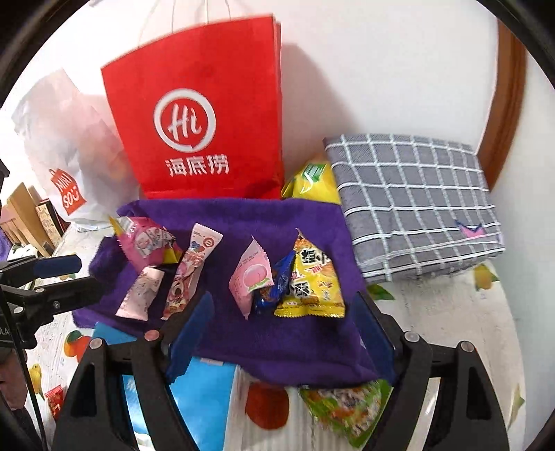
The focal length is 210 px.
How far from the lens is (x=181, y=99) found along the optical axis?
18.4cm

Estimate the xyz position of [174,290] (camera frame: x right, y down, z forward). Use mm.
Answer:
(-119, 60, 210)

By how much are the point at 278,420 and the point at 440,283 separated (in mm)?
257

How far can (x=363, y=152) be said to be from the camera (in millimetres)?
289

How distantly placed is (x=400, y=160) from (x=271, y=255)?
0.248m

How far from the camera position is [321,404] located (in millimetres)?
127

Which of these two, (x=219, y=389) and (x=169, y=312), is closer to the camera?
(x=219, y=389)

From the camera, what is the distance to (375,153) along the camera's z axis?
28.9 centimetres

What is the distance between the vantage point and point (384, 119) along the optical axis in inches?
11.68

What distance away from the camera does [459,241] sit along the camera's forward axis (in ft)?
0.766

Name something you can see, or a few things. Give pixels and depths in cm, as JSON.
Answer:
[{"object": "small blue packet", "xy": [283, 273], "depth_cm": 19.8}, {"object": "folded grey checked cloth", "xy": [409, 201], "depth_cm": 26.8}, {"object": "yellow packet", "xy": [312, 284], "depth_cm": 19.5}, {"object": "yellow-green bag", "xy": [312, 183], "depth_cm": 29.3}, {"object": "pink peach packet", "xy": [251, 273], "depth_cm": 19.1}, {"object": "green packet", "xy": [347, 409], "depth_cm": 11.4}]

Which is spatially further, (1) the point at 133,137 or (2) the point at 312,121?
(2) the point at 312,121

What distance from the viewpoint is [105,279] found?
0.215 metres

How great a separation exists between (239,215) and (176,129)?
0.147 meters

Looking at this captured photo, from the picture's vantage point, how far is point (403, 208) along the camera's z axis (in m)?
0.262

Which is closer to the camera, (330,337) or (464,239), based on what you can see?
(330,337)

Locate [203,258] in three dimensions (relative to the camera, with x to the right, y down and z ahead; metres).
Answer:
(-0.091, 0.025, 0.234)

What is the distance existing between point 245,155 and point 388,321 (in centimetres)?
23.3
